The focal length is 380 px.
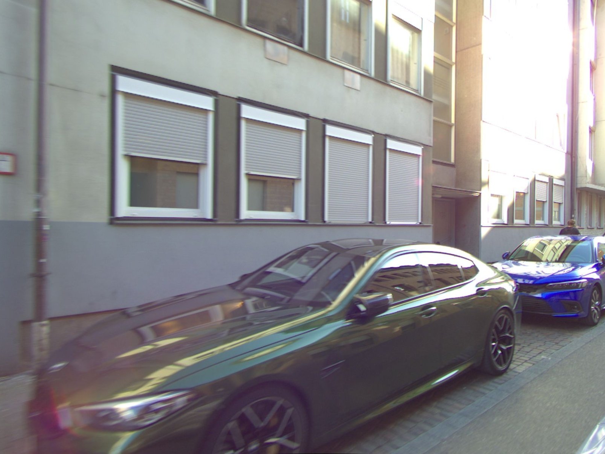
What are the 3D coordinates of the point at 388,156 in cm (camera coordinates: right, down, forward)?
(168, -133, 728)

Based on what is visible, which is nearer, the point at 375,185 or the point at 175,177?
the point at 175,177

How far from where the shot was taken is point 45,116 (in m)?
3.93

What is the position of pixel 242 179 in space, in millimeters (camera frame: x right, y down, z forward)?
(-864, -659, 5470)

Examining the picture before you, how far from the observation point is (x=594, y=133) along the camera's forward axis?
16.4 meters

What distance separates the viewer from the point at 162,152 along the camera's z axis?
478 cm

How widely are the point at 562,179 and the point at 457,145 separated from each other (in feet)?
20.1

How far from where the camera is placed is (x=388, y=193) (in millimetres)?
7420

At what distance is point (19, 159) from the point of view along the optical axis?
154 inches

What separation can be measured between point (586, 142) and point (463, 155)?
7.60 meters

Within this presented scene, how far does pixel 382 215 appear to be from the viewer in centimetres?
730

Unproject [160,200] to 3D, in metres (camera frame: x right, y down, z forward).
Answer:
(-1.79, -0.33, 4.85)

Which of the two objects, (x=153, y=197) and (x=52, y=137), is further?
(x=153, y=197)

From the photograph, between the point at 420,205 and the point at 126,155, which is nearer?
the point at 126,155

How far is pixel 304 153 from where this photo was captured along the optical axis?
20.2 feet

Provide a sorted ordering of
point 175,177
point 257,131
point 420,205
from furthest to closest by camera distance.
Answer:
1. point 420,205
2. point 257,131
3. point 175,177

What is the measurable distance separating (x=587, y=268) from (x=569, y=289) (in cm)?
69

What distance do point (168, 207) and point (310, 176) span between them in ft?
7.63

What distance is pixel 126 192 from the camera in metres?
4.58

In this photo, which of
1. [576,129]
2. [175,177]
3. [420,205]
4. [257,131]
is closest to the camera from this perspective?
[175,177]

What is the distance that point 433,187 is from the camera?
831cm

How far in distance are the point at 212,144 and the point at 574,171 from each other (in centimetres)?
1462

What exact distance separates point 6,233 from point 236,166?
2653 mm
